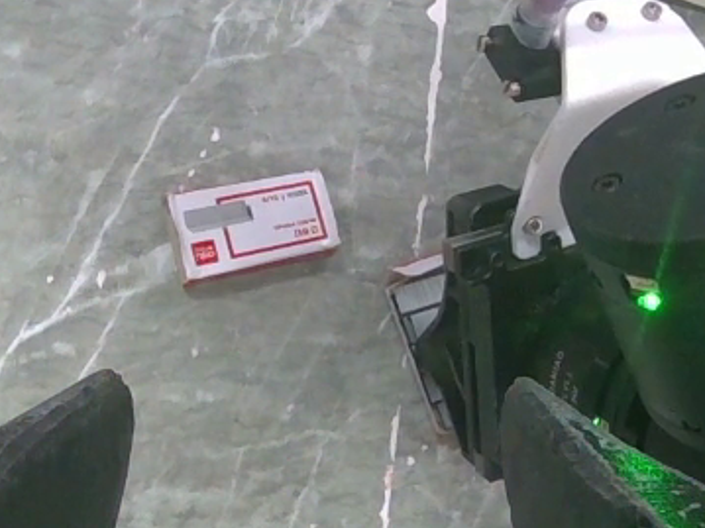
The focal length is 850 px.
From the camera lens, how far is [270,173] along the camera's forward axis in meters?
0.386

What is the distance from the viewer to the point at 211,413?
0.352 m

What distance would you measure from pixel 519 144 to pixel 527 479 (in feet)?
1.055

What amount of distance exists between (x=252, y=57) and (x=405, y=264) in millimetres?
119

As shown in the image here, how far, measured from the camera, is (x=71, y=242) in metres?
0.352

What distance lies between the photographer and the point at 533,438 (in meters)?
0.124

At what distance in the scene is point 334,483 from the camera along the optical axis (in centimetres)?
36.0

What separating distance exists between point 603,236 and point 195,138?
25.5 centimetres

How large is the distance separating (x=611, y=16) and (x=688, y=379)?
4.71 inches

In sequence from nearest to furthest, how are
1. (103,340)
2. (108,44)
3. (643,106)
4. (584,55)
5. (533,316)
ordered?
(643,106), (584,55), (533,316), (103,340), (108,44)

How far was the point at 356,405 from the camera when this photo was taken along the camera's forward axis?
37.2 cm

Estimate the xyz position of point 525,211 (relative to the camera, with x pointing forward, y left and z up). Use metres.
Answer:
(0.254, -0.051, 0.016)

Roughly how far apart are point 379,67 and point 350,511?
0.209 metres

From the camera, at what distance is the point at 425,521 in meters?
0.368

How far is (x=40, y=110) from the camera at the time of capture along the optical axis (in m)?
0.361

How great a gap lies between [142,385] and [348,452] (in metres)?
0.092

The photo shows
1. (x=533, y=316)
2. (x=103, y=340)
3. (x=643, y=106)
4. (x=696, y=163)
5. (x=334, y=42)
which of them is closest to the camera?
(x=696, y=163)

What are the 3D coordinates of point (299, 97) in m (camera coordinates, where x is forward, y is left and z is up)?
(0.400, 0.025, 0.078)

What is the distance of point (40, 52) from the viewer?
1.206 ft

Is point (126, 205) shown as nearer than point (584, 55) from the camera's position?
No

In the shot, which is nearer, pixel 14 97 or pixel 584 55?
pixel 584 55

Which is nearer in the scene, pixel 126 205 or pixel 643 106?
pixel 643 106

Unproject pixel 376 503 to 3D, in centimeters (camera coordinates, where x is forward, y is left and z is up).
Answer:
(36.4, -1.0, -10.4)
